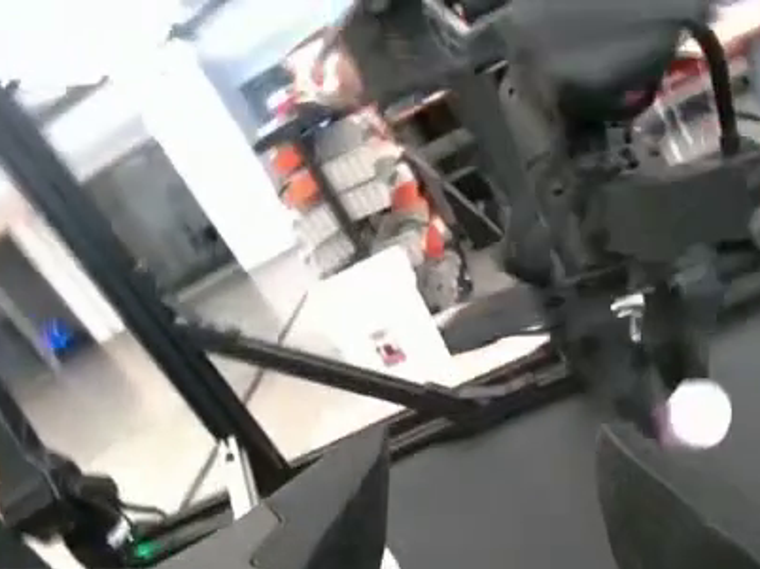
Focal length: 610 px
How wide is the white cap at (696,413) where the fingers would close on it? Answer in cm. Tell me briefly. Approximately 3.4 centimetres.
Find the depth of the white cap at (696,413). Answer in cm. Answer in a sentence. The depth is 30.5 centimetres.
